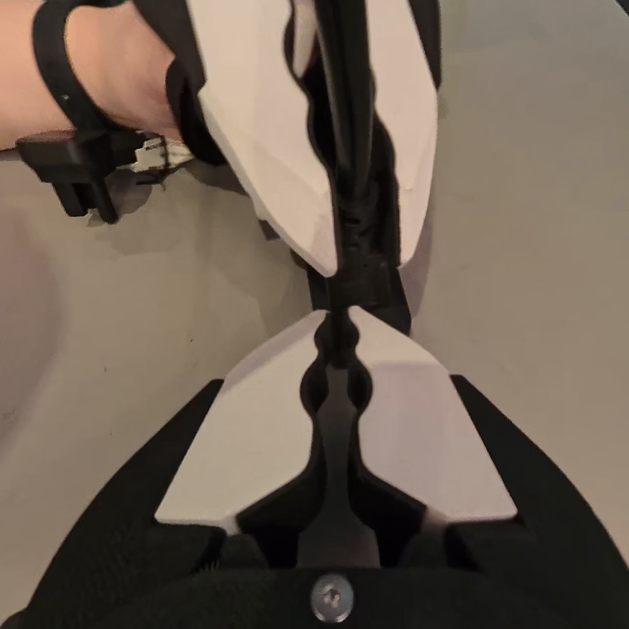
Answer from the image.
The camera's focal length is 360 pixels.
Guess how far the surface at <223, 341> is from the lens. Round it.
Around 17 centimeters.
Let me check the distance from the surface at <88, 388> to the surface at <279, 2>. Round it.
Close to 16 centimeters.
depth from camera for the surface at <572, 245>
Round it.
The surface at <572, 245> sits about 18 centimeters away.
